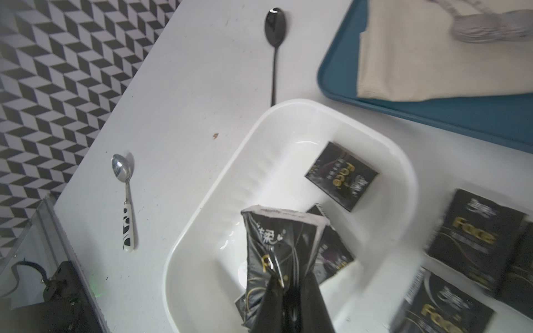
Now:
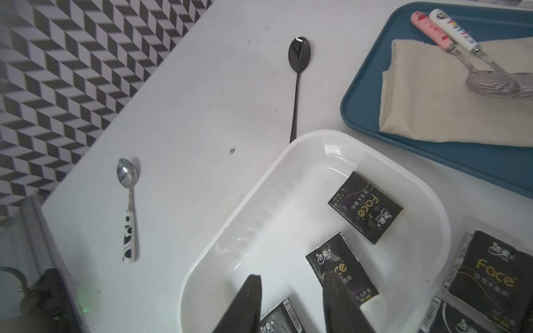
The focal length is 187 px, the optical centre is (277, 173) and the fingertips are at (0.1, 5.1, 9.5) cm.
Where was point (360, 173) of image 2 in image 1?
[336, 143]
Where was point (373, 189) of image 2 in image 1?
[348, 157]
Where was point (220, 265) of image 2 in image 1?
[204, 245]
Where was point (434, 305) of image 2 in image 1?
[419, 275]
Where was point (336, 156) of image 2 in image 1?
[312, 128]
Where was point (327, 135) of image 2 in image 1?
[298, 105]
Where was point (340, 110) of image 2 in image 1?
[316, 80]
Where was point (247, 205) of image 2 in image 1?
[223, 184]
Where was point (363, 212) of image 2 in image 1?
[339, 181]
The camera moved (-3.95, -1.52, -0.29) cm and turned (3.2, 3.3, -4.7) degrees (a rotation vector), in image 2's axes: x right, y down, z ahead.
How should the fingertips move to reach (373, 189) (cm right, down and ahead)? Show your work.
Same point in image 1: (348, 157)
Lens distortion: small
With the camera's turn undone = (348, 157) rotated by (-3.2, -3.3, 4.7) degrees = (336, 173)
Shift in x = 336 - 373 = -37 px
Pixels from centre = 336 - 277 = 59 px
Depth = (focal length × move right - pixels from centre × move ahead) / shift = (187 × (-3.95) - 59 × (-0.29)) / (-37) = (-738.65 - (-17.11)) / (-37) = -721.54 / (-37) = 19.5 cm
Right of the camera ≈ 10.0 cm
Down from the camera ≈ 1.5 cm
From the fingertips = (right, down, depth) - fingertips = (10.0, 1.5, 19.5) - (0.1, 5.1, 9.5) = (9.9, -3.6, 10.0) cm
Between the fingers? no
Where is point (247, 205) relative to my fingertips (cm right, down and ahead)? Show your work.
Same point in image 1: (223, 184)
Lens distortion: small
With the camera's turn undone = (223, 184) rotated by (-3.2, -3.3, 4.7) degrees = (210, 190)
Shift in x = 210 - 247 = -37 px
Pixels from centre = 210 - 277 = -67 px
Depth = (focal length × move right - pixels from centre × move ahead) / shift = (187 × (-3.95) - (-67) × (-0.29)) / (-37) = (-738.65 - 19.43) / (-37) = -758.08 / (-37) = 20.5 cm
Right of the camera ≈ -3.3 cm
Down from the camera ≈ 3.3 cm
From the fingertips = (right, down, depth) - fingertips = (-3.3, 3.3, 20.5) - (0.1, 5.1, 9.5) = (-3.4, -1.8, 11.0) cm
Between the fingers? no
